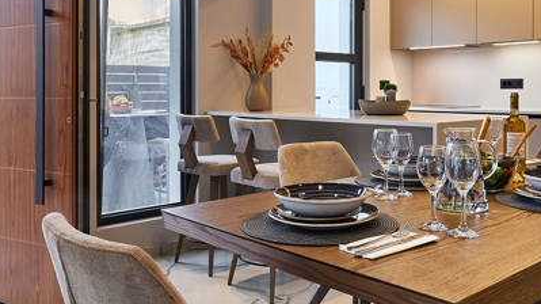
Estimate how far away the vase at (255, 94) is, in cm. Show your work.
Endpoints: (257, 76), (257, 112)
Actual size ≈ 26.1 cm
Size in pixels = 112 − 76 = 36 px
Focal length ≈ 560 px
Distance from the camera = focal length × actual size ÷ size in pixels = 560 × 26.1 ÷ 36 = 406.0 cm
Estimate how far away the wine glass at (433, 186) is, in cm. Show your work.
Endpoints: (429, 145), (433, 233)
Actual size ≈ 20.3 cm
Size in pixels = √((433 − 429)² + (233 − 145)²) = 88 px
Distance from the camera = focal length × actual size ÷ size in pixels = 560 × 20.3 ÷ 88 = 129.2 cm
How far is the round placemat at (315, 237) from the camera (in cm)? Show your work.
Endpoints: (241, 229), (395, 231)
Actual size ≈ 33.3 cm
Size in pixels = √((395 − 241)² + (231 − 229)²) = 154 px
Distance from the camera = focal length × actual size ÷ size in pixels = 560 × 33.3 ÷ 154 = 121.1 cm
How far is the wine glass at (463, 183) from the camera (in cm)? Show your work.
Endpoints: (462, 140), (462, 238)
Actual size ≈ 21.2 cm
Size in pixels = 238 − 140 = 98 px
Distance from the camera = focal length × actual size ÷ size in pixels = 560 × 21.2 ÷ 98 = 121.1 cm
